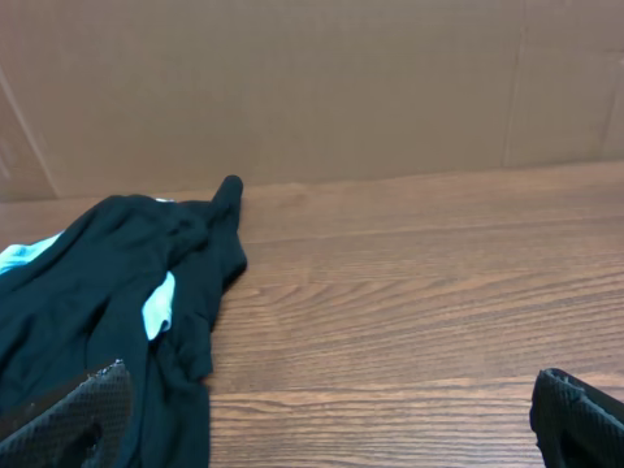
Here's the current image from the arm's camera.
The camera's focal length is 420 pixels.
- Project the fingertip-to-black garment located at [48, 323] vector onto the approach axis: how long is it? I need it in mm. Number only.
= 184
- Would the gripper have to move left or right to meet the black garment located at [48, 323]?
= left
